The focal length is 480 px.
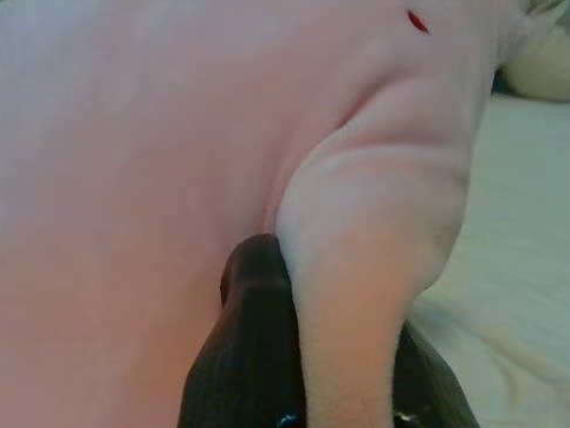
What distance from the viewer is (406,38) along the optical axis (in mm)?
132

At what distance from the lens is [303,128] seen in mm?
114

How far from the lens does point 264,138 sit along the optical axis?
113mm

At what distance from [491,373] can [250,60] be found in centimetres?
34.8

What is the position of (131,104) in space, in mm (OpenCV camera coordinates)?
(-38, -27, 116)

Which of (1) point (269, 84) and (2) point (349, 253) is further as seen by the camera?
(1) point (269, 84)

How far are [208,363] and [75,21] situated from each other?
11.4 centimetres

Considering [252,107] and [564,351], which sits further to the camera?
[564,351]

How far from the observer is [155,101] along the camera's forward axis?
4.56 inches

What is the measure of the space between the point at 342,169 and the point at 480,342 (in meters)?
0.37

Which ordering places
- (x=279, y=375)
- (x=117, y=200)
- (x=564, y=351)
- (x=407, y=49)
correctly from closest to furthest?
(x=279, y=375) → (x=117, y=200) → (x=407, y=49) → (x=564, y=351)

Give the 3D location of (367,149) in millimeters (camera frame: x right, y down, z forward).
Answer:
(17, -14, 102)

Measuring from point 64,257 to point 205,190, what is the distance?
3.4cm

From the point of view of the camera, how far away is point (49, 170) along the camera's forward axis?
109 millimetres

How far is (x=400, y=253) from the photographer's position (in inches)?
2.93

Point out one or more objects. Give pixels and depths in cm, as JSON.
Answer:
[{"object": "pillow", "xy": [356, 248], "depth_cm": 7.2}]

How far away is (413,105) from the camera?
0.12 m

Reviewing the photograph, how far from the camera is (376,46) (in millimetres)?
126
